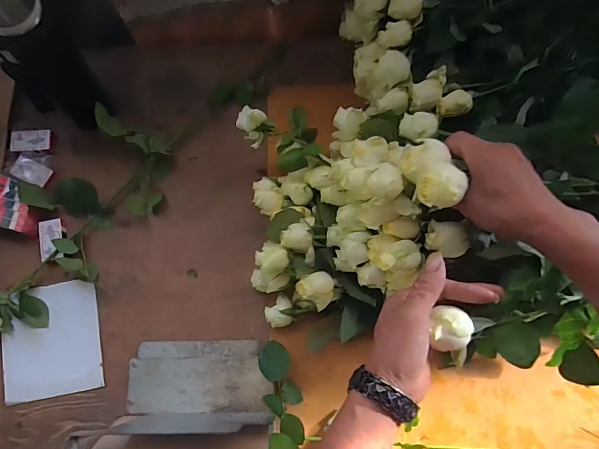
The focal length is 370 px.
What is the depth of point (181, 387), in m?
0.548
